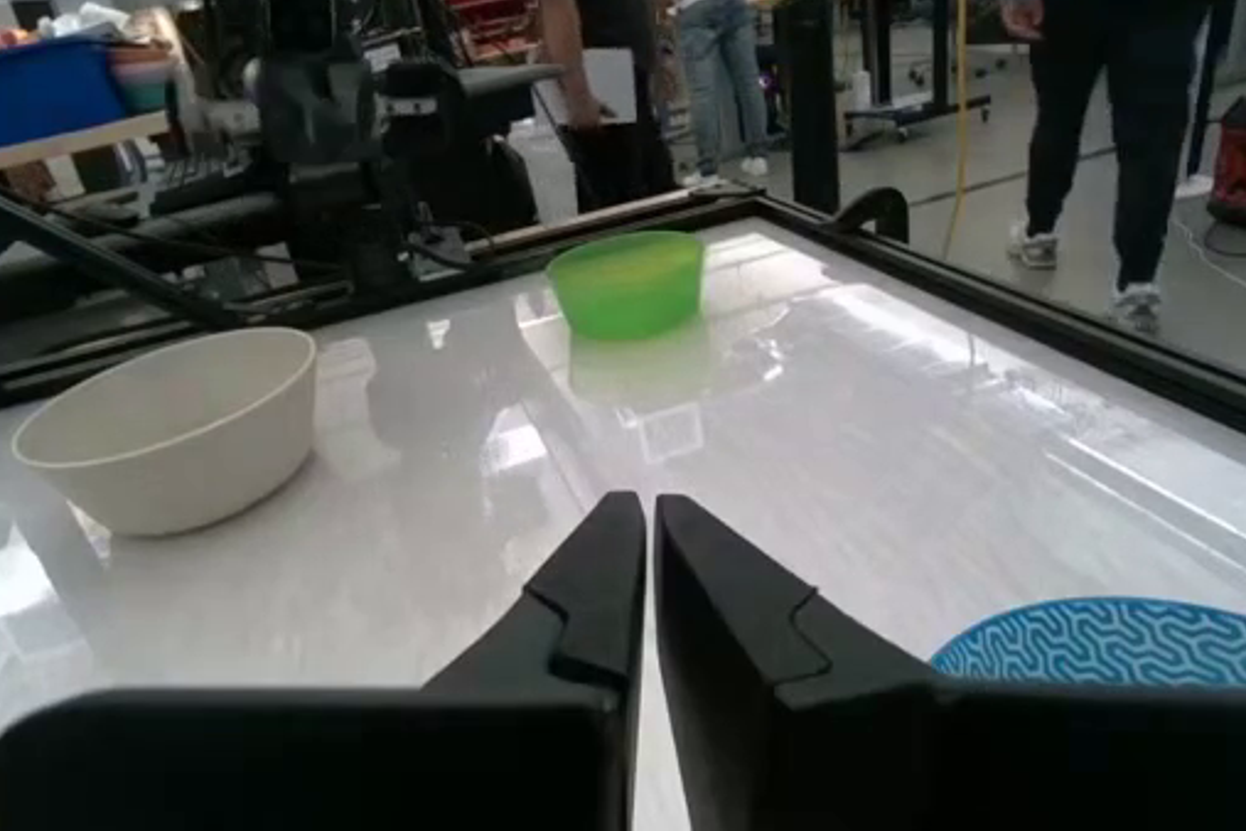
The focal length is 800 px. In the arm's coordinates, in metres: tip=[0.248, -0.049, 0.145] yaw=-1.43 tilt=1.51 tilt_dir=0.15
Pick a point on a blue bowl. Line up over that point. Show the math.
Blue bowl: pixel (1136, 640)
Where the gripper would land: below the picture
Gap right in the picture ~ 0.118 m
Gap up in the picture ~ 0.065 m
Picture right, in the arm's axes = (cos(yaw), sin(yaw)) = (cos(-1.43), sin(-1.43)) = (0.140, -0.990)
Picture up, in the arm's axes = (-sin(yaw), cos(yaw)) = (0.990, 0.140)
Move = gap right * picture right + gap up * picture up = 0.118 * (0.140, -0.990) + 0.065 * (0.990, 0.140) = (0.081, -0.108) m
Target = tip + move = (0.248, -0.049) + (0.081, -0.108) = (0.329, -0.157) m
Distance to move = sqrt(0.081**2 + (-0.108)**2) = 0.135 m
Lined up before moving (within 0.02 m)? 0.135 >= 0.02, so no
